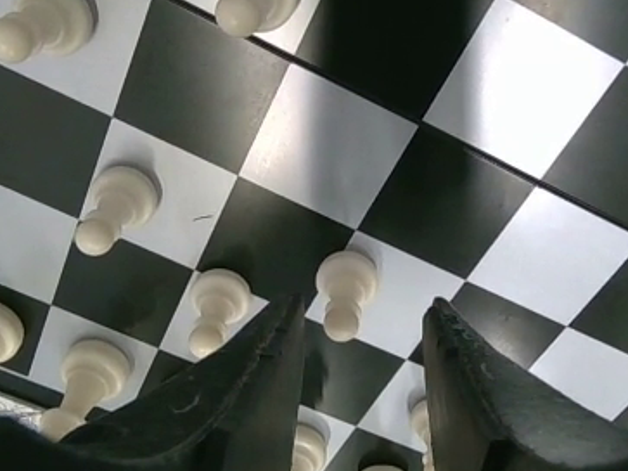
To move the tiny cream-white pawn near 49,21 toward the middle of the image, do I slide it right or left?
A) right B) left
A)
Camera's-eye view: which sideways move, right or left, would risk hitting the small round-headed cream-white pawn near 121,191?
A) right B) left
B)
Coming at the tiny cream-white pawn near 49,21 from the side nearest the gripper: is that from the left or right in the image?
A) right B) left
A)
